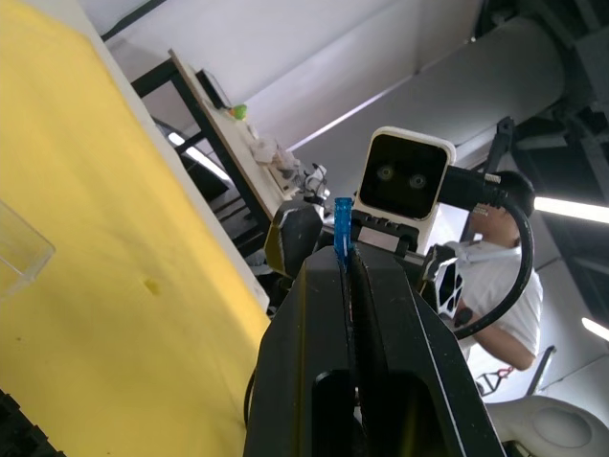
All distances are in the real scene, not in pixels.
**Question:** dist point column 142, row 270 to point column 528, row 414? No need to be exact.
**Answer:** About 14in.

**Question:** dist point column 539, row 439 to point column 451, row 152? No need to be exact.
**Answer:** About 10in.

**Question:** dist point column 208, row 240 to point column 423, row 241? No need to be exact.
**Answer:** About 17in.

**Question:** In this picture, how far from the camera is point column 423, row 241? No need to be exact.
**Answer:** It's roughly 8in from the lens.

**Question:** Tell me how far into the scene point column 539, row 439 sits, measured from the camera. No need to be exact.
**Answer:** The depth is 12in.

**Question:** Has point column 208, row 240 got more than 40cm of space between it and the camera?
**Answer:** yes

